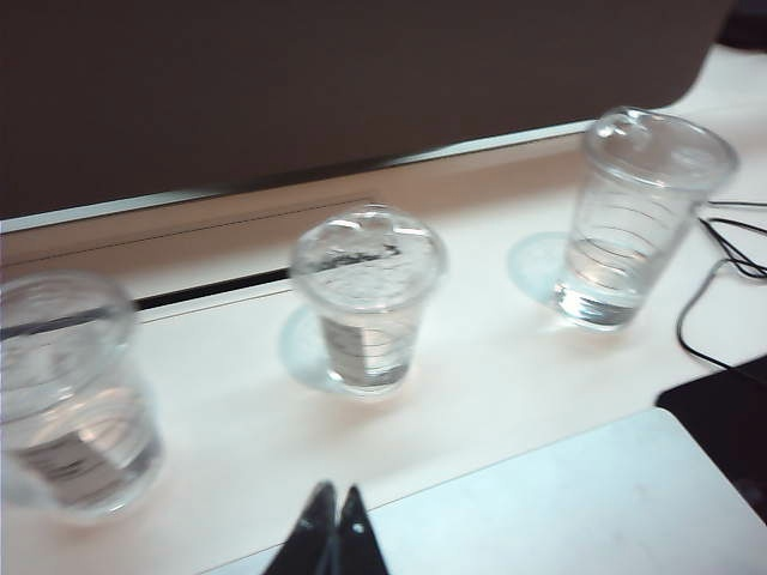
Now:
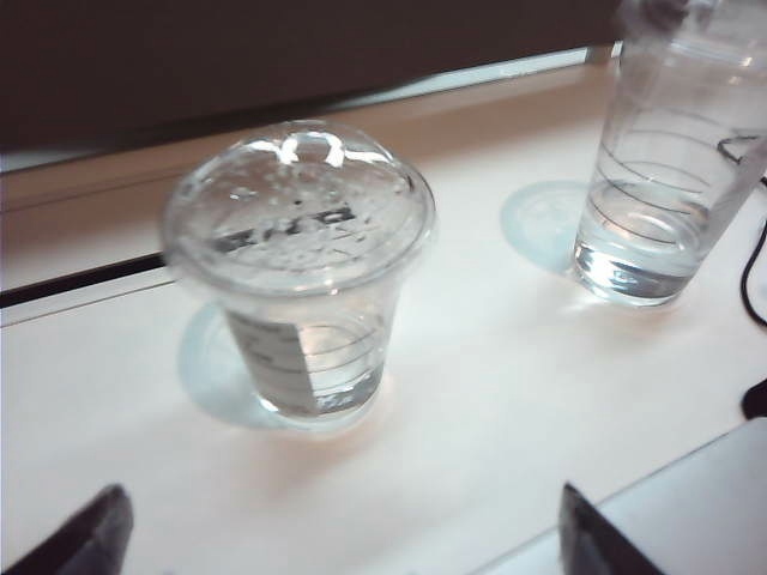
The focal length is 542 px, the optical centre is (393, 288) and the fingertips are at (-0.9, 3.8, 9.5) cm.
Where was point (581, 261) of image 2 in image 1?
[560, 296]
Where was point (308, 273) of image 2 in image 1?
[369, 300]
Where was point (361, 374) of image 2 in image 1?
[396, 362]
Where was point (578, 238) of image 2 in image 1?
[558, 279]
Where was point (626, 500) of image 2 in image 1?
[553, 448]
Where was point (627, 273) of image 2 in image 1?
[591, 306]
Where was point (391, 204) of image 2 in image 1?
[422, 260]
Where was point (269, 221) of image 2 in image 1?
[349, 267]
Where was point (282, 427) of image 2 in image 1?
[344, 393]
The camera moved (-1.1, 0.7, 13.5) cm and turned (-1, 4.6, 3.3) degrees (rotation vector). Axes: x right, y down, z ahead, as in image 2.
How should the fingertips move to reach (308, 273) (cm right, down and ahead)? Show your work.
Same point in image 1: (369, 300)
Lens distortion: small, but the shift is too small to rely on once the turn is undone
Depth ≈ 16.9 cm
Right of the camera = (x - centre x) · depth / focal length = (308 - 393) · 16.9 / 542 = -2.7 cm
Down from the camera = (y - centre y) · depth / focal length = (273 - 288) · 16.9 / 542 = -0.5 cm
Offset = (right, down, depth) - fingertips = (-2.7, -0.5, 16.9) - (-0.9, 3.8, 9.5) = (-1.8, -4.3, 7.4) cm
Between the fingers? no
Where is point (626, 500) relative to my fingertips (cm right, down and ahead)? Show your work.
Same point in image 1: (553, 448)
Lens distortion: small
With the camera's turn undone = (553, 448) rotated by (1, -4.6, -3.3) degrees = (514, 427)
Shift in x = 514 - 626 = -112 px
Pixels from centre = 514 - 393 = 121 px
Depth = (focal length · move right - pixels from centre · move ahead) / shift = (542 · (-1.1) - 121 · 13.5) / (-112) = (-596.2 - 1633.5) / (-112) = -2229.7 / (-112) = 19.9 cm
Right of the camera = (x - centre x) · depth / focal length = (626 - 393) · 19.9 / 542 = 8.6 cm
Down from the camera = (y - centre y) · depth / focal length = (500 - 288) · 19.9 / 542 = 7.8 cm
Offset = (right, down, depth) - fingertips = (8.6, 7.8, 19.9) - (-0.9, 3.8, 9.5) = (9.5, 4.0, 10.4) cm
Between the fingers? no
